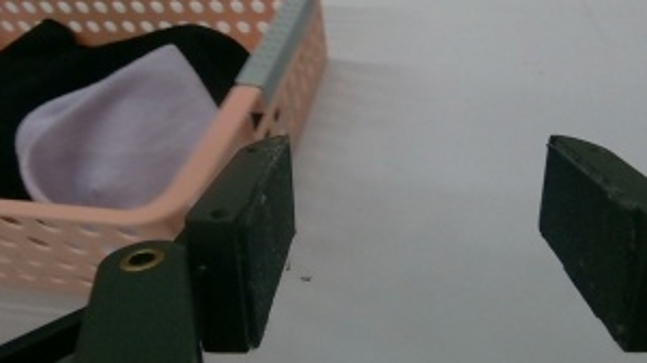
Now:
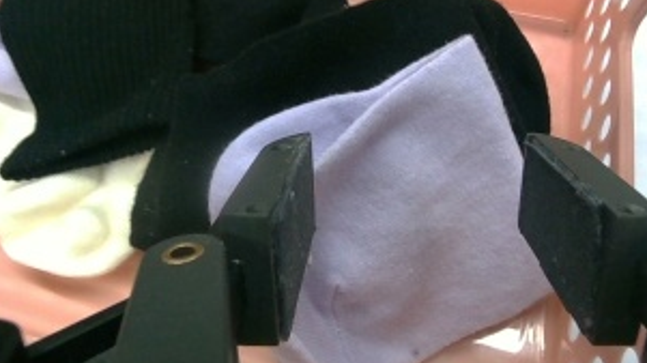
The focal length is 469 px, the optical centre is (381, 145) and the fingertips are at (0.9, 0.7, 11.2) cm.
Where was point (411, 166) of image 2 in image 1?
[138, 116]
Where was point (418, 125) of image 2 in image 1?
[139, 94]
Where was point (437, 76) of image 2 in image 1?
[147, 65]
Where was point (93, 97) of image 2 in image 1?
out of view
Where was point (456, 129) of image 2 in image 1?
[167, 95]
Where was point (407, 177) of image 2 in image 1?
[136, 123]
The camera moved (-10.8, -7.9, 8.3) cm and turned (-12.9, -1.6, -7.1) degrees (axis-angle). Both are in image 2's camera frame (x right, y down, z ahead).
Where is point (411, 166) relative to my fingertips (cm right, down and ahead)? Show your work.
Match in image 1: (138, 116)
Lens distortion: small
With the camera's turn undone = (138, 116) rotated by (12.9, 1.6, 7.1) degrees = (156, -23)
Shift in x = 156 - 411 = -255 px
Pixels from centre = 156 - 381 = -225 px
Depth = (focal length * move right - pixels from centre * move ahead) / shift = (469 * (-10.8) - (-225) * 8.3) / (-255) = (-5065.2 - (-1867.5)) / (-255) = -3197.7 / (-255) = 12.5 cm
Right of the camera = (x - centre x) * depth / focal length = (411 - 381) * 12.5 / 469 = 0.8 cm
Down from the camera = (y - centre y) * depth / focal length = (166 - 145) * 12.5 / 469 = 0.6 cm
Offset = (right, down, depth) - fingertips = (0.8, 0.6, 12.5) - (0.9, 0.7, 11.2) = (-0.1, -0.1, 1.3) cm
Between the fingers? maybe
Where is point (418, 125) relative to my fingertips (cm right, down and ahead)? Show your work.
Match in image 1: (139, 94)
Lens distortion: small
With the camera's turn undone = (139, 94) rotated by (12.9, 1.6, 7.1) degrees = (157, -47)
Shift in x = 157 - 418 = -261 px
Pixels from centre = 157 - 381 = -224 px
Depth = (focal length * move right - pixels from centre * move ahead) / shift = (469 * (-10.8) - (-224) * 8.3) / (-261) = (-5065.2 - (-1859.2)) / (-261) = -3206 / (-261) = 12.3 cm
Right of the camera = (x - centre x) * depth / focal length = (418 - 381) * 12.3 / 469 = 1.0 cm
Down from the camera = (y - centre y) * depth / focal length = (125 - 145) * 12.3 / 469 = -0.5 cm
Offset = (right, down, depth) - fingertips = (1.0, -0.5, 12.3) - (0.9, 0.7, 11.2) = (0.1, -1.2, 1.1) cm
Between the fingers? maybe
